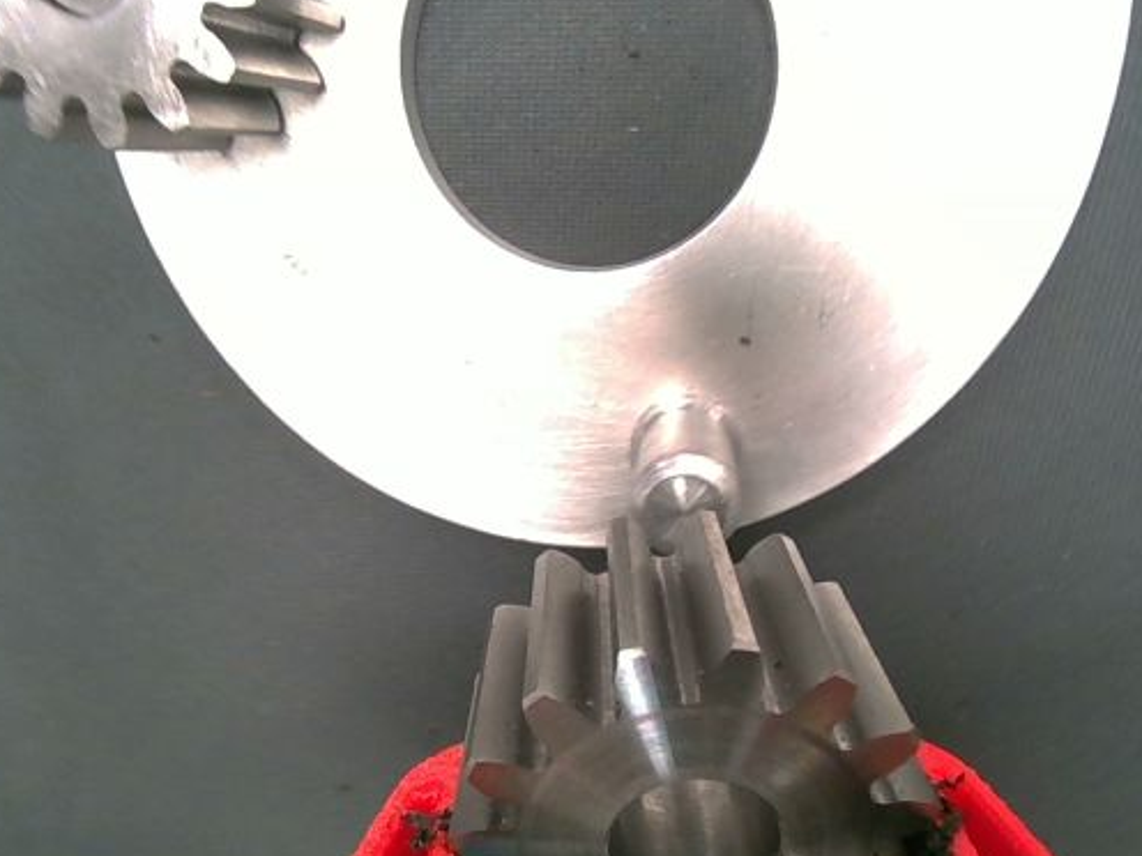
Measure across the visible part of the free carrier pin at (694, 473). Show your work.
True span ≈ 1.5 cm
Opposite edges: (629, 480), (734, 470)
Span in the image = √((734 - 629)² + (480 - 470)²) = 105 px
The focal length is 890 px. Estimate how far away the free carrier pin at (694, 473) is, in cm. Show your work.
Depth = focal length · true span / span in the image = 890 · 1.5 / 105 = 12.7 cm
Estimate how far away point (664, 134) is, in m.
0.13
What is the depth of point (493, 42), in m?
0.13
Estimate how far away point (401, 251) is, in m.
0.14
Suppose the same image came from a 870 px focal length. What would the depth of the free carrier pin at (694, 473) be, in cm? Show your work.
Depth = focal length · true span / span in the image = 870 · 1.5 / 105 = 12.4 cm
